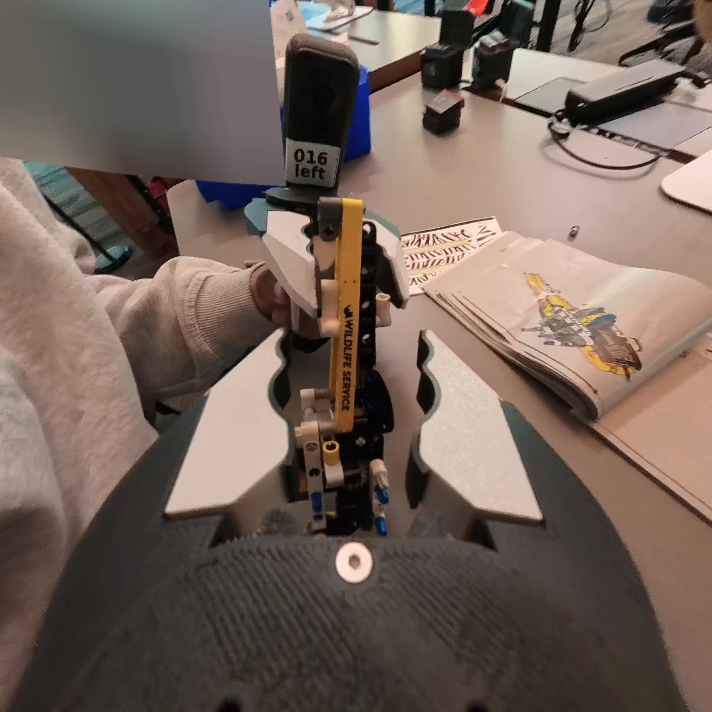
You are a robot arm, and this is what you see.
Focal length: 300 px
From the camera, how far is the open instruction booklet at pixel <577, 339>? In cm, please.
22.6

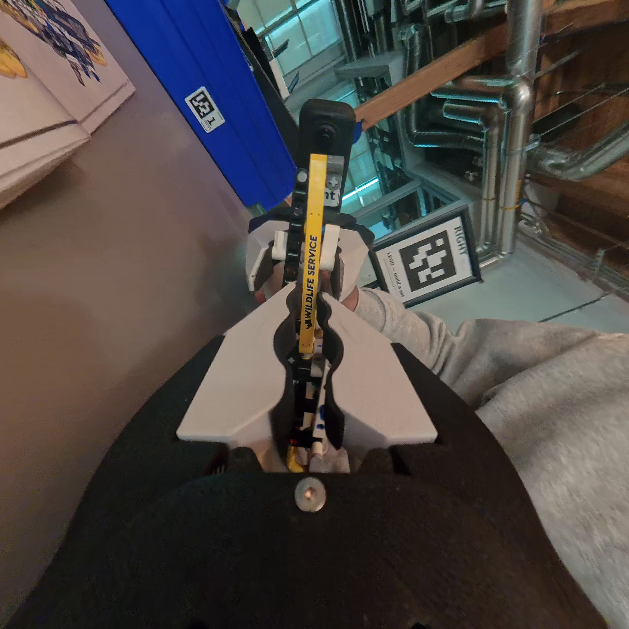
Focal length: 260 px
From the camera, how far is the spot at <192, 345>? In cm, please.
15.8

